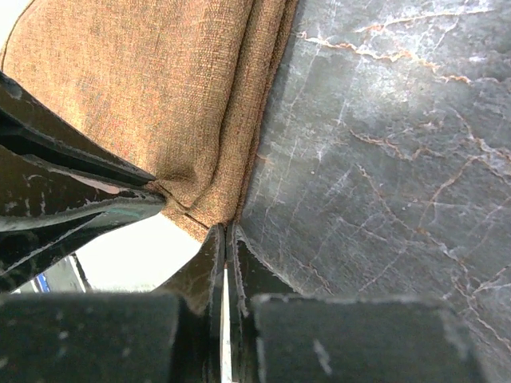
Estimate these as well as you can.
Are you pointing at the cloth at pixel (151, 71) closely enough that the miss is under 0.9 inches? nope
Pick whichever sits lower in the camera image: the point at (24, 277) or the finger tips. the point at (24, 277)
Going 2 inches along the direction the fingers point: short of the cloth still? yep
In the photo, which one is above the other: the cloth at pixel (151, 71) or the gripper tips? the cloth at pixel (151, 71)
